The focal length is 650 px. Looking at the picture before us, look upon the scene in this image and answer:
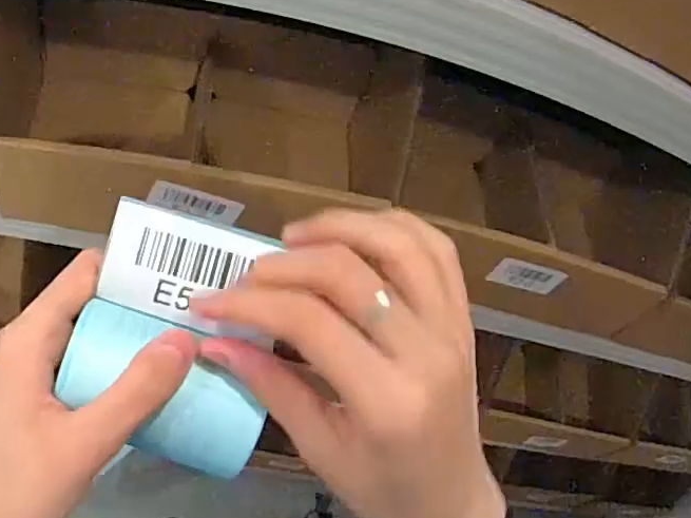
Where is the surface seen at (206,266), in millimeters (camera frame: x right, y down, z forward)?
(-52, 3, 238)

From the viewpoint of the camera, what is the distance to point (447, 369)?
0.21 metres

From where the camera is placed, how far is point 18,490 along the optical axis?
186mm

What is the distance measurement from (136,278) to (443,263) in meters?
0.11

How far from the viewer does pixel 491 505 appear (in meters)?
0.26

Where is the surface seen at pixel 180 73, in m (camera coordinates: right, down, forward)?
(-0.138, -0.166, 0.550)

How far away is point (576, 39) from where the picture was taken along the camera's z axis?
39.0cm

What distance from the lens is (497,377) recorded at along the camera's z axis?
3.133 feet

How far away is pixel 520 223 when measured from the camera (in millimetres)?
701

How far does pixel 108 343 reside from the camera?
212 mm

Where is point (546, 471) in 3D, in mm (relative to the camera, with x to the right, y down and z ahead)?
(522, 474, 1465)

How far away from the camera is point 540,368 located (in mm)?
1090

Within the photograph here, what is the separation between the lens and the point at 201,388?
219 mm
